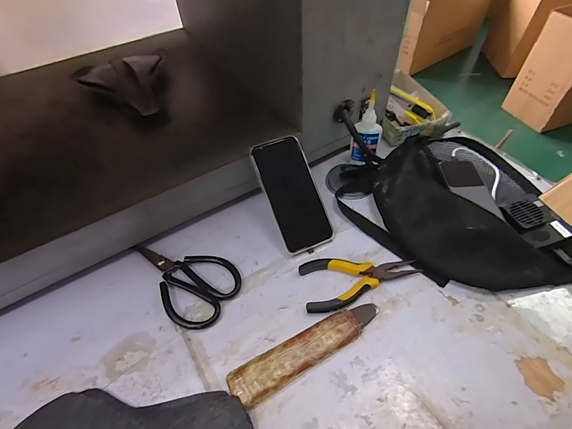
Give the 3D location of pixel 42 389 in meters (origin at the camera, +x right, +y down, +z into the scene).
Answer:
(-0.278, 0.200, 0.362)

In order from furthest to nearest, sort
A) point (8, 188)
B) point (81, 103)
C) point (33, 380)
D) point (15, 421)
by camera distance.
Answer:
point (81, 103)
point (8, 188)
point (33, 380)
point (15, 421)

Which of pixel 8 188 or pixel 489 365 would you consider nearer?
pixel 489 365

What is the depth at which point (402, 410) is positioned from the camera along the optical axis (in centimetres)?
33.0

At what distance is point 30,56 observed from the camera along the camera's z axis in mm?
680

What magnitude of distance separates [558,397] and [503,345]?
0.205ft

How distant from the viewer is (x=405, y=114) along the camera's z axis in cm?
59.9

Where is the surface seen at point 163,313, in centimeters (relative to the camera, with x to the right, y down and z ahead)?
(-15.8, 12.7, 40.9)

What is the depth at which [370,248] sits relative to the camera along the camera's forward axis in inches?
17.90

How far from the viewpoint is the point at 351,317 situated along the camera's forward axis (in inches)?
14.89

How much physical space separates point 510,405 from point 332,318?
199mm

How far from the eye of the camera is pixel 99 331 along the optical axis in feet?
1.308

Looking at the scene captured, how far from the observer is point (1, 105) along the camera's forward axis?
585mm

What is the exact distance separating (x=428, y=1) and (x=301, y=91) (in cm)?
208.0

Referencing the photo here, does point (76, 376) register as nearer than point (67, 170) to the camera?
Yes

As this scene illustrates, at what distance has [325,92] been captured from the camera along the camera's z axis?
462 millimetres

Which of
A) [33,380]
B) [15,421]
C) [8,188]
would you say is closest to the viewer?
[15,421]

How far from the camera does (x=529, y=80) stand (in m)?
1.771

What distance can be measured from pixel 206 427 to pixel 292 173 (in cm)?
31.9

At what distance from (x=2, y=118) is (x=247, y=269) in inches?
20.41

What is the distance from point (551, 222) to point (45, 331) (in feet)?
2.209

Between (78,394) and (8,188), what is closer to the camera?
(78,394)

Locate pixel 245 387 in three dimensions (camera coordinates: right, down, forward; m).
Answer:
(-0.043, 0.183, 0.335)
